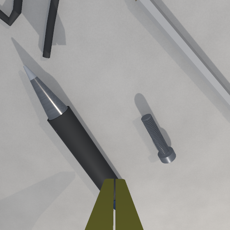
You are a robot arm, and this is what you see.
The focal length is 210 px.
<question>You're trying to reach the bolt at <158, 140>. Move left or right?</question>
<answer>right</answer>
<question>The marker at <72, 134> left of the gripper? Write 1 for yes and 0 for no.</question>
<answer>1</answer>
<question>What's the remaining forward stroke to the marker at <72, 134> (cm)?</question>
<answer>2.8 cm</answer>
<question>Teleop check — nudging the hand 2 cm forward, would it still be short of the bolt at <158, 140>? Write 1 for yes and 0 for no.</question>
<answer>1</answer>
